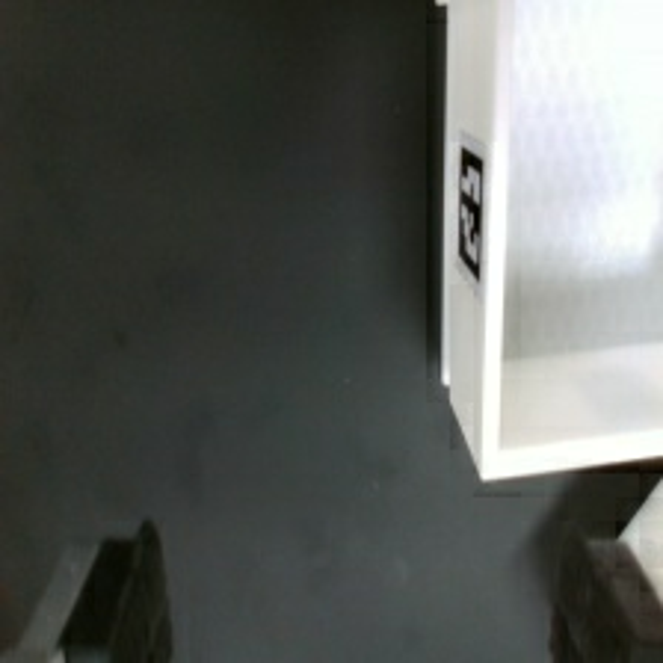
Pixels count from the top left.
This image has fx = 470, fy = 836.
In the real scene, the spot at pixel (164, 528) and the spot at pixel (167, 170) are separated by 3.1 inches, point to point.
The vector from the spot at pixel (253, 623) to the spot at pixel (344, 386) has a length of 2.7 inches.
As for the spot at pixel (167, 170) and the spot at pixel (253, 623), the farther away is the spot at pixel (253, 623).
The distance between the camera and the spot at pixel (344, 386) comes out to 7.0 inches.
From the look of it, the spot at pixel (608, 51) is 6.2 inches from the camera.
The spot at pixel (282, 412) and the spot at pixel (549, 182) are 4.2 inches apart.
